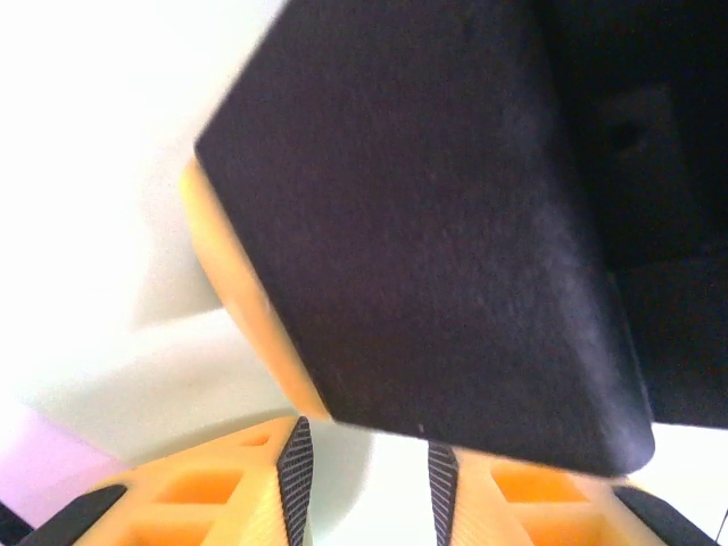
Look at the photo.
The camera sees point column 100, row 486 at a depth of 6 centimetres.
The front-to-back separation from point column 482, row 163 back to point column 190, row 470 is 3 centimetres.
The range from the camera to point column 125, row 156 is 8 centimetres.
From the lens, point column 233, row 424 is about 9 centimetres away.
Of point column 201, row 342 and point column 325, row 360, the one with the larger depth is point column 201, row 342.
